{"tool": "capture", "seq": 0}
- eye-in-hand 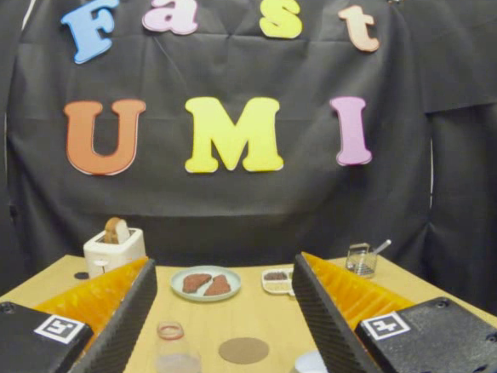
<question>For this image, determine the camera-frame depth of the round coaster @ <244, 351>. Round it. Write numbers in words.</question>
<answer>forty-four centimetres</answer>
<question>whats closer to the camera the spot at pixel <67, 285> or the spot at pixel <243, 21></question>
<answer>the spot at pixel <67, 285></answer>
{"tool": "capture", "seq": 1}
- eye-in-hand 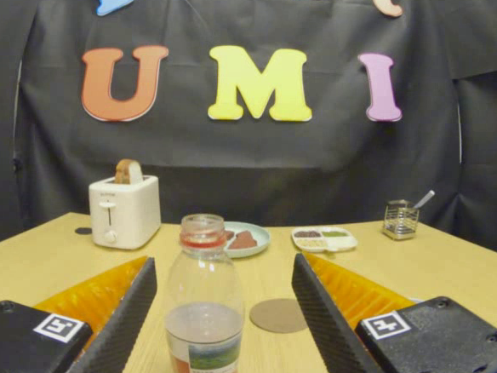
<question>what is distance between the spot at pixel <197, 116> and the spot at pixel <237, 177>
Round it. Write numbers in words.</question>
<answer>twenty-six centimetres</answer>
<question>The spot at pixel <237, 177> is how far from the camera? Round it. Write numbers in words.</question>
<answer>eighty-eight centimetres</answer>
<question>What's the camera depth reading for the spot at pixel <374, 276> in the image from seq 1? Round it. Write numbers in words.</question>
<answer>forty-six centimetres</answer>
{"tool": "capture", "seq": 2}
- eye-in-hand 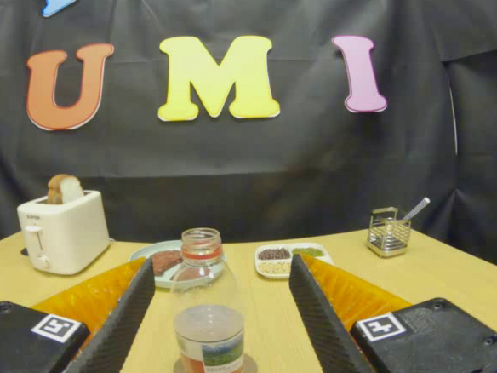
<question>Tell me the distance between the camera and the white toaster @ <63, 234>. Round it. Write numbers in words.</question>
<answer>forty-three centimetres</answer>
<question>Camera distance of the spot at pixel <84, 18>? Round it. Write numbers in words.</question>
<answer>sixty-one centimetres</answer>
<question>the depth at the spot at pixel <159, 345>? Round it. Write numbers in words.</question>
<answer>twenty-eight centimetres</answer>
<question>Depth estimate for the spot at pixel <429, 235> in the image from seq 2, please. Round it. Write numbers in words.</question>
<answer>ninety centimetres</answer>
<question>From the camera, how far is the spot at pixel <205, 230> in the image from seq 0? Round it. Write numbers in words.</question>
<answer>ninety-six centimetres</answer>
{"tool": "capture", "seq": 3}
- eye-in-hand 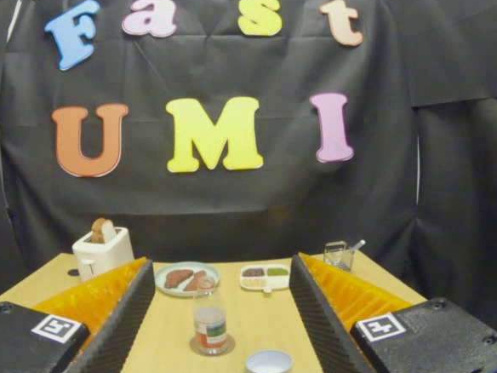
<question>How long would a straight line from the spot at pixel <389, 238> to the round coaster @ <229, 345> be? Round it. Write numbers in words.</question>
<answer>ninety-two centimetres</answer>
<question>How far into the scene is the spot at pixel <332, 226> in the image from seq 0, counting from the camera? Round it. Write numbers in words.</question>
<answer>one hundred three centimetres</answer>
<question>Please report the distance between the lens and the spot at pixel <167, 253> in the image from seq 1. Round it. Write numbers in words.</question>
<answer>fifty-nine centimetres</answer>
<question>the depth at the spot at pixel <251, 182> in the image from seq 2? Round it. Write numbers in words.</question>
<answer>seventy-seven centimetres</answer>
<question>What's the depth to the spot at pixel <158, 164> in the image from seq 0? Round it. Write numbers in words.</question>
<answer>ninety-one centimetres</answer>
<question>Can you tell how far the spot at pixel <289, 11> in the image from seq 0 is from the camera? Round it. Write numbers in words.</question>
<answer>ninety-two centimetres</answer>
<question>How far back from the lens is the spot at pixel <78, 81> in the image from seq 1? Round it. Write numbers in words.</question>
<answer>seventy-six centimetres</answer>
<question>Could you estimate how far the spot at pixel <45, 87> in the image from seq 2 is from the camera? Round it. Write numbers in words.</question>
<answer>sixty-three centimetres</answer>
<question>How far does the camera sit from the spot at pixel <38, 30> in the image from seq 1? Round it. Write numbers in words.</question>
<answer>sixty-five centimetres</answer>
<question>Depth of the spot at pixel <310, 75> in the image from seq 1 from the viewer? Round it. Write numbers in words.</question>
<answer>eighty-seven centimetres</answer>
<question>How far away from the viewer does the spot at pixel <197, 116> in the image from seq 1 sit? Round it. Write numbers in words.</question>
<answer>eighty-four centimetres</answer>
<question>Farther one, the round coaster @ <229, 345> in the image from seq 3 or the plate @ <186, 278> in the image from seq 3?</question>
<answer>the plate</answer>
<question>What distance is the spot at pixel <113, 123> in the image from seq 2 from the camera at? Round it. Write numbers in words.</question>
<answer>sixty-nine centimetres</answer>
